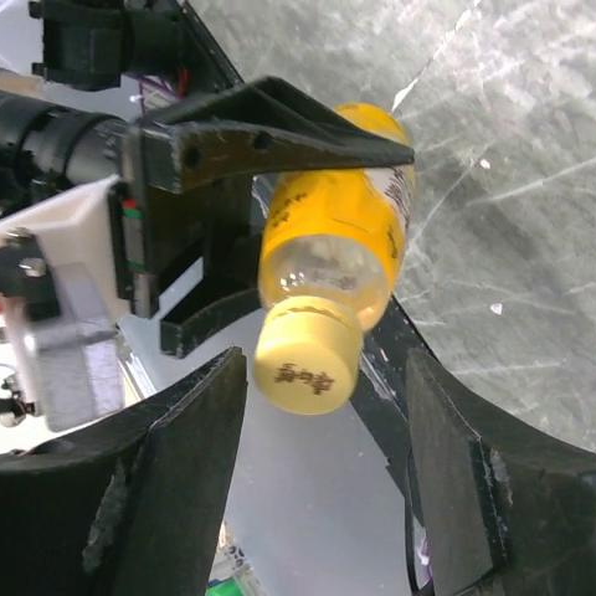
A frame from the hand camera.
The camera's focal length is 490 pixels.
Query: If the image were displayed upside down on a monitor, which of the bottle near (338, 222) or the cap near (311, 338) would a viewer see further down the screen?
Result: The bottle
Query: Suppose the image is a map with north at the top. Is the cap near (311, 338) north of the bottle near (338, 222)?
Result: No
